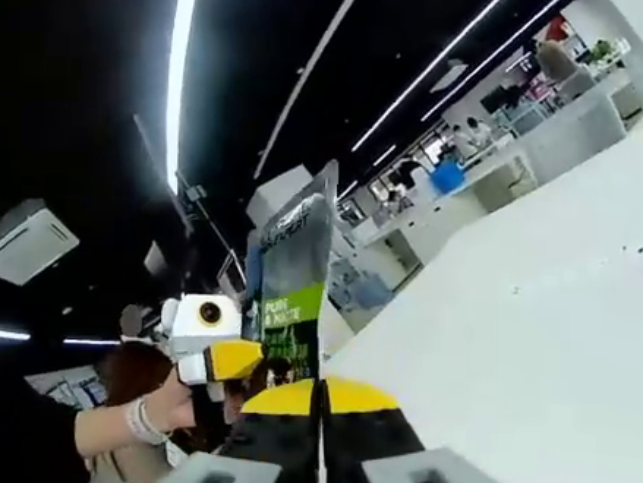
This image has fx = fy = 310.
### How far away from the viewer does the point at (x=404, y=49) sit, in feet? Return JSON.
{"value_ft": 11.8}

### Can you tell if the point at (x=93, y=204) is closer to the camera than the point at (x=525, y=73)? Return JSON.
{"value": true}

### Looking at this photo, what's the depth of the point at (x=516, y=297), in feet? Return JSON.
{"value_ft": 1.3}

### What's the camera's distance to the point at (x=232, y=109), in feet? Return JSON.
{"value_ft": 9.8}

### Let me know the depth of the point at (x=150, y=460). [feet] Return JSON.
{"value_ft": 1.6}

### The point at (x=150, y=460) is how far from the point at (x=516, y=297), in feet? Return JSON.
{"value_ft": 2.6}

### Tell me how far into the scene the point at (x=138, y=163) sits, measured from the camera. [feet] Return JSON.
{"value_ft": 8.3}

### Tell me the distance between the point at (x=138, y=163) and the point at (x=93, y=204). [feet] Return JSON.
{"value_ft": 2.2}

